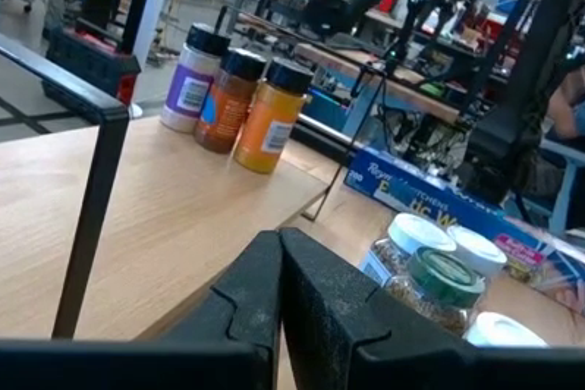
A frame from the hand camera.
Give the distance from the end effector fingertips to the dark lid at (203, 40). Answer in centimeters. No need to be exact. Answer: roughly 39cm
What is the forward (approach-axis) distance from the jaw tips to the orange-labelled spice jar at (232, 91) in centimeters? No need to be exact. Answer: roughly 37cm
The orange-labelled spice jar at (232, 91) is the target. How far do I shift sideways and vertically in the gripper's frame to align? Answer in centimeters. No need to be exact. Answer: 1cm left; 4cm down
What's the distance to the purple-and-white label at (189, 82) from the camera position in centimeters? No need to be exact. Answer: roughly 49cm
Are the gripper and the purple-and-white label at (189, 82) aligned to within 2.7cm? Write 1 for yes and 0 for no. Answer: 0
